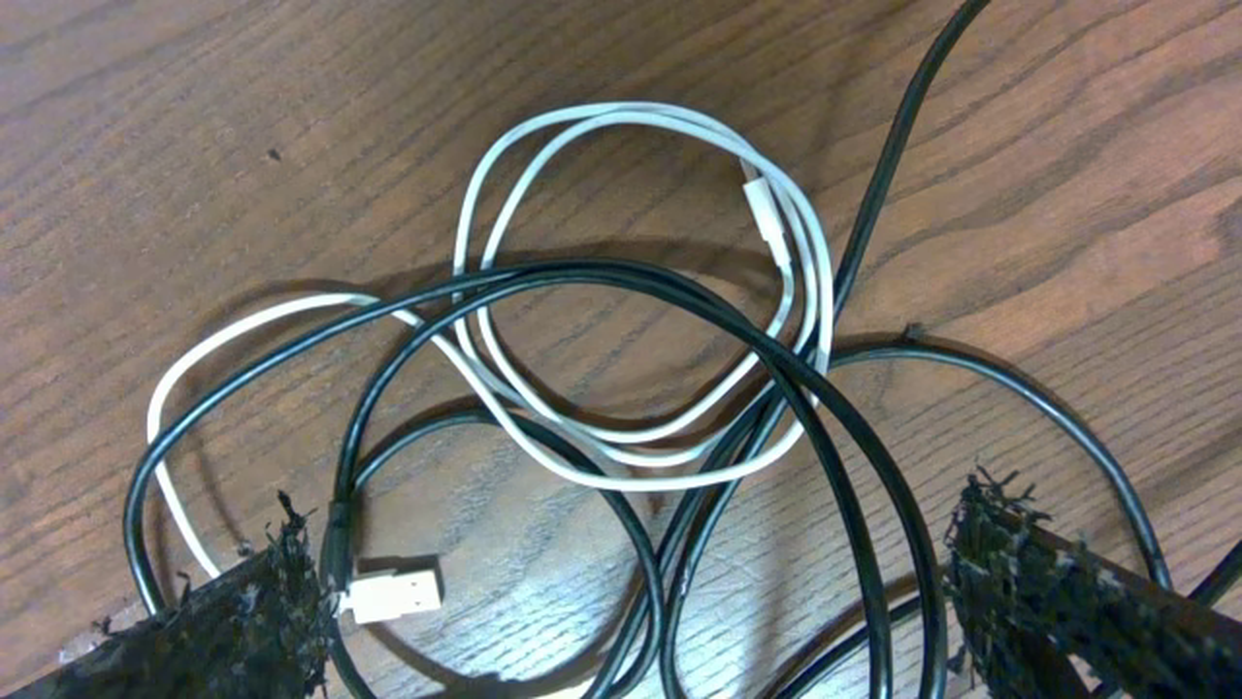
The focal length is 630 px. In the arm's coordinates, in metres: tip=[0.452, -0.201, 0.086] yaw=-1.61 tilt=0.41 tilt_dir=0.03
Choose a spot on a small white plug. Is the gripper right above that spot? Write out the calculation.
Small white plug: at (385, 595)
Going straight down, the gripper lands at: (625, 458)
Gap right in the image ≈ -0.073 m
Gap up in the image ≈ -0.044 m
Image right, in the arm's axes = (cos(yaw), sin(yaw)) = (cos(-1.61), sin(-1.61)) = (-0.039, -0.999)
Image up, in the arm's axes = (-sin(yaw), cos(yaw)) = (0.999, -0.039)
Move = gap right × image right + gap up × image up = -0.073 × (-0.039, -0.999) + (-0.044) × (0.999, -0.039) = (-0.041, 0.075) m
New position = tip + move = (0.452, -0.201) + (-0.041, 0.075) = (0.411, -0.126) m
Length of the move = √((-0.041)² + 0.075²) = 0.085 m
Lined up (within 0.02 m)? 0.085 ≥ 0.02, so no
